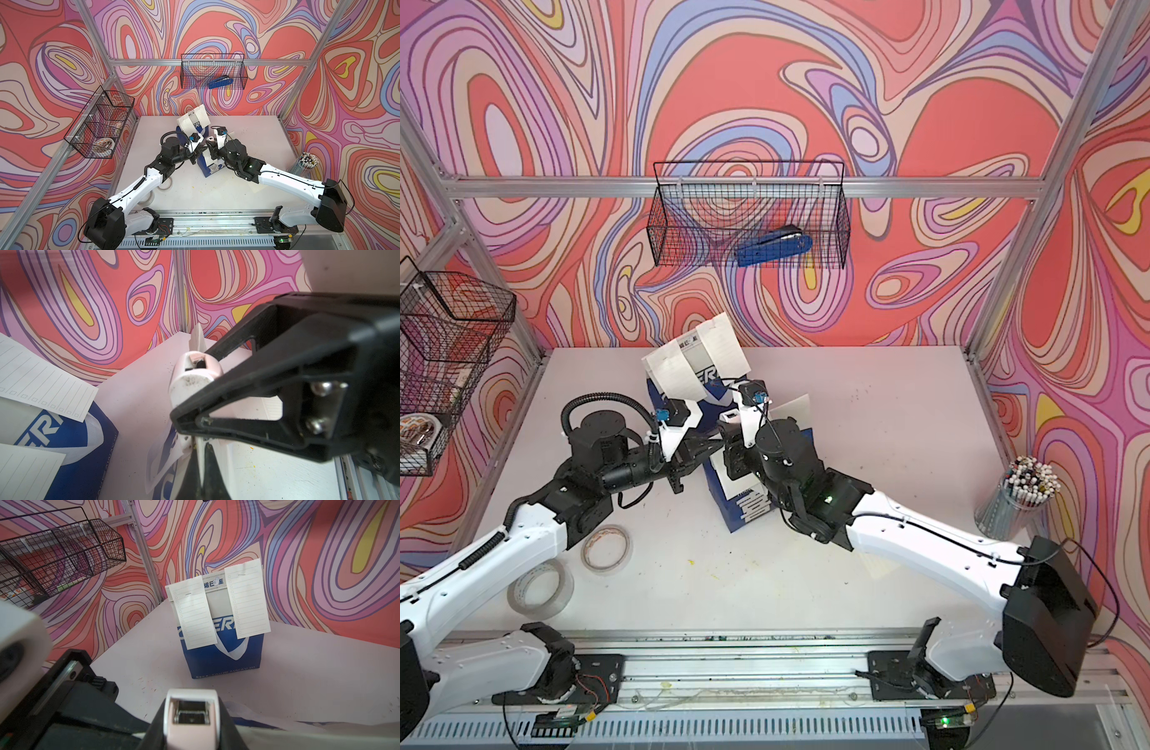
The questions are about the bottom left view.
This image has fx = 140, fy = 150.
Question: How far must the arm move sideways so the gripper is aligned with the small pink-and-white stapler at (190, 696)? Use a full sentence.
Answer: Centering the tool tip on the small pink-and-white stapler at (190, 696) calls for a sideways translation of 0.2 cm to the left.

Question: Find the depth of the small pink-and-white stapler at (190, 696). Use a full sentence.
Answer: The estimated depth of the small pink-and-white stapler at (190, 696) from the camera is 7.2 cm.

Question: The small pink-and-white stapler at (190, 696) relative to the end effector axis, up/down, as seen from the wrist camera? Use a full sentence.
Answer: The up/down move of the end effector in its own frame that lines it up with the small pink-and-white stapler at (190, 696) is 2.5 cm up.

